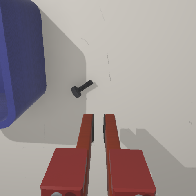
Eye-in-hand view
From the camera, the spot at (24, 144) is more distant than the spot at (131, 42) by 5.4 cm.
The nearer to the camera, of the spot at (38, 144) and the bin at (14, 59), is the bin at (14, 59).
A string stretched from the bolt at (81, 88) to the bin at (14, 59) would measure 8.7 cm.
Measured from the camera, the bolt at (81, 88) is 21.6 cm away.
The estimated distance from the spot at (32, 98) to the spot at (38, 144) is 9.9 cm.
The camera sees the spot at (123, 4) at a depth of 19.2 cm.
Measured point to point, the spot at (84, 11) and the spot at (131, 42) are 6.1 cm apart.
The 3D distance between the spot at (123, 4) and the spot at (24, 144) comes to 22.2 cm.
